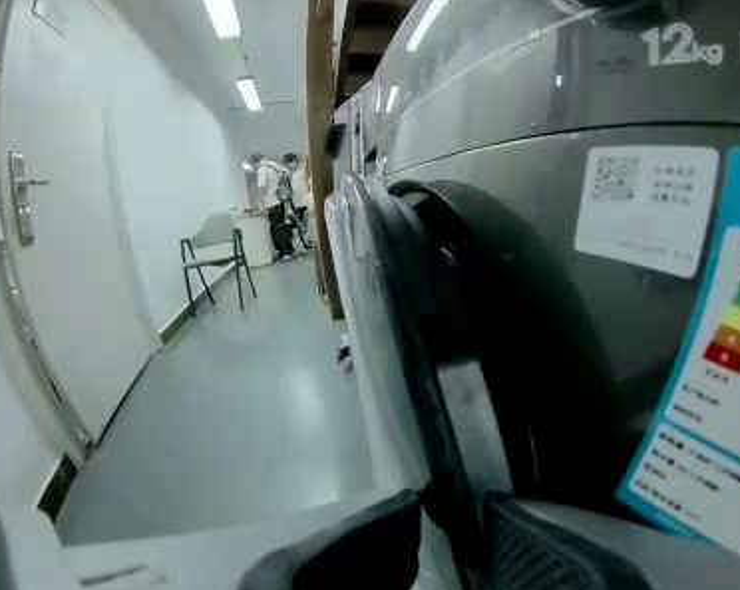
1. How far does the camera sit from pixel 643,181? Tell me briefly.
Depth: 5.6 centimeters.
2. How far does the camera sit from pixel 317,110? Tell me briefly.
Depth: 164.9 centimeters.
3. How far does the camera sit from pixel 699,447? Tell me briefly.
Depth: 3.9 centimeters.
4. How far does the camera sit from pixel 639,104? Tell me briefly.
Depth: 5.4 centimeters.
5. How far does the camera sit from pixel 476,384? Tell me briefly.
Depth: 9.3 centimeters.
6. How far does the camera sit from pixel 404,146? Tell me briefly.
Depth: 24.7 centimeters.
